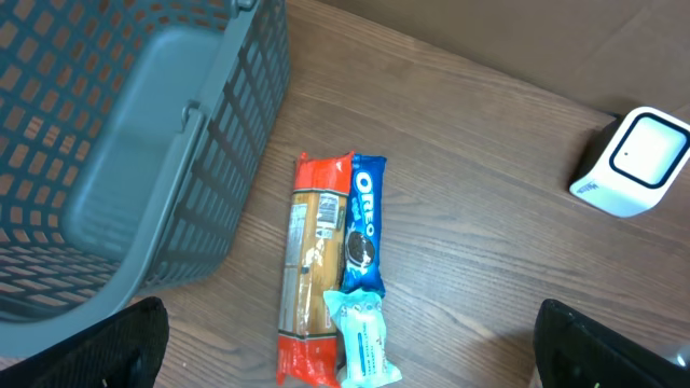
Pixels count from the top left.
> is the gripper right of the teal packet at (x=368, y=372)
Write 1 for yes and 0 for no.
0
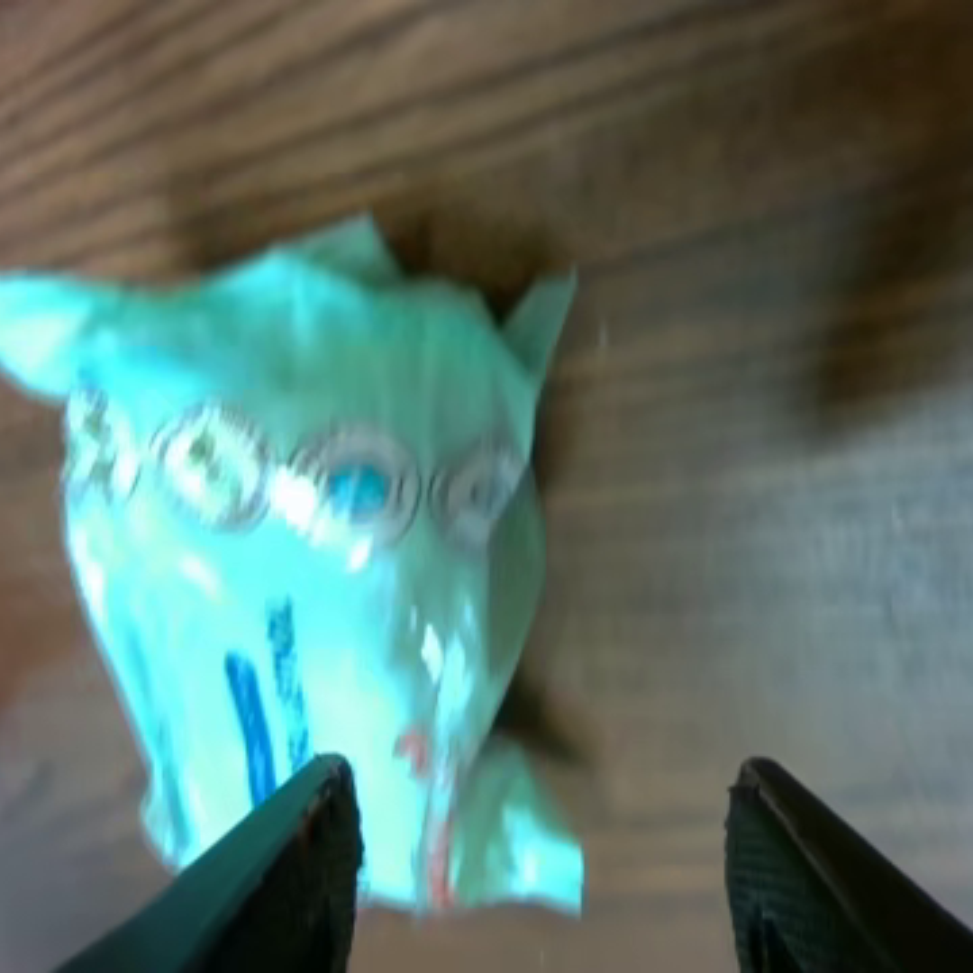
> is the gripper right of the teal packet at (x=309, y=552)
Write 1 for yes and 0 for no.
1
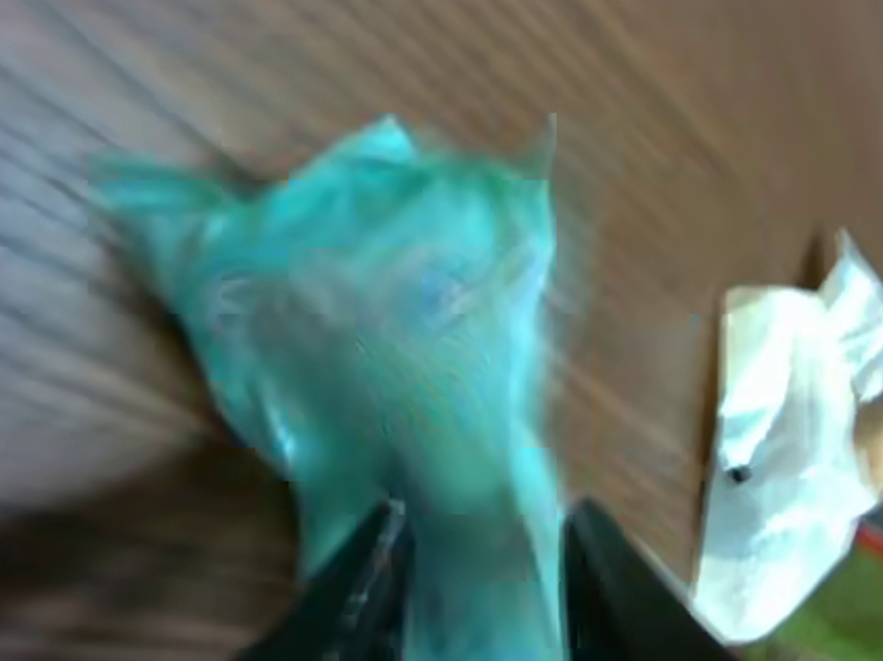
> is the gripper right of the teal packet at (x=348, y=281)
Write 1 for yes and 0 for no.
1
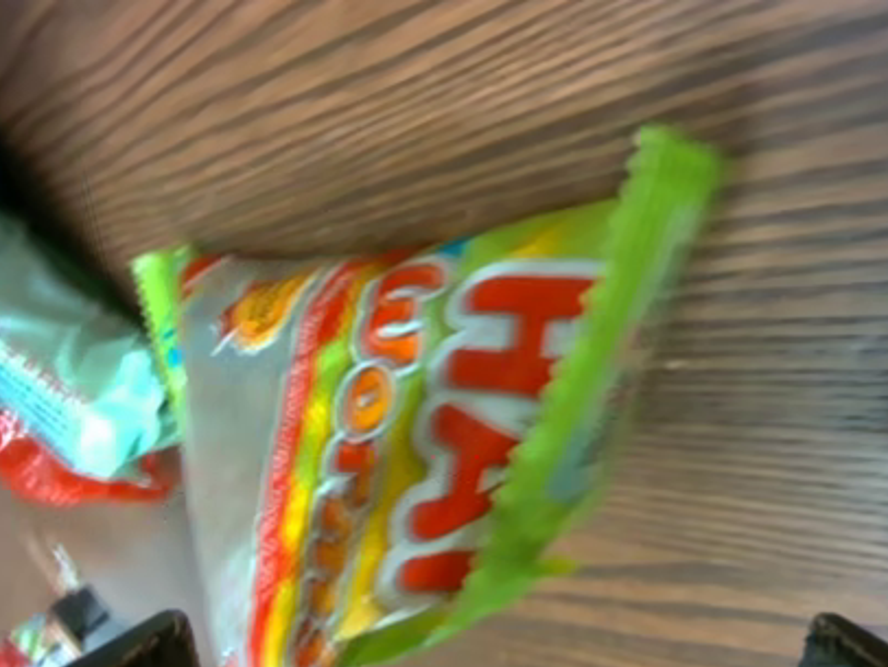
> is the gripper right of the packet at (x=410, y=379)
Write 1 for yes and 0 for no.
1
